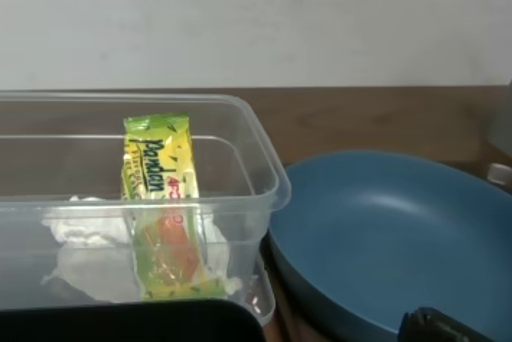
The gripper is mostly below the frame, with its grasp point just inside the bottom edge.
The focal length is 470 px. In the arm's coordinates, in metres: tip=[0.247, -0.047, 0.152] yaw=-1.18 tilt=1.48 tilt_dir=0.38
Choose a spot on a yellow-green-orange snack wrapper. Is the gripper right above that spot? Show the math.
Yellow-green-orange snack wrapper: pixel (160, 175)
Spot straight below the gripper: below the image
Error right in the image ≈ -0.012 m
Error up in the image ≈ 0.203 m
Image right, in the arm's axes = (cos(yaw), sin(yaw)) = (cos(-1.18), sin(-1.18)) = (0.381, -0.925)
Image up, in the arm's axes = (-sin(yaw), cos(yaw)) = (0.925, 0.381)
Move = error right × image right + error up × image up = -0.012 × (0.381, -0.925) + 0.203 × (0.925, 0.381) = (0.183, 0.088) m
Goal = tip + move = (0.247, -0.047) + (0.183, 0.088) = (0.430, 0.041) m
Length of the move = √(0.183² + 0.088²) = 0.203 m
Lined up (within 0.02 m)? 0.203 ≥ 0.02, so no
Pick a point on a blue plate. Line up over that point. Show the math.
Blue plate: pixel (400, 235)
Spot straight below the gripper: below the image
Error right in the image ≈ 0.182 m
Error up in the image ≈ 0.228 m
Image right, in the arm's axes = (cos(yaw), sin(yaw)) = (cos(-1.18), sin(-1.18)) = (0.381, -0.925)
Image up, in the arm's axes = (-sin(yaw), cos(yaw)) = (0.925, 0.381)
Move = error right × image right + error up × image up = 0.182 × (0.381, -0.925) + 0.228 × (0.925, 0.381) = (0.280, -0.081) m
Goal = tip + move = (0.247, -0.047) + (0.280, -0.081) = (0.527, -0.128) m
Length of the move = √(0.280² + (-0.081)²) = 0.291 m
Already lined up (within 0.02 m)? 0.291 ≥ 0.02, so no
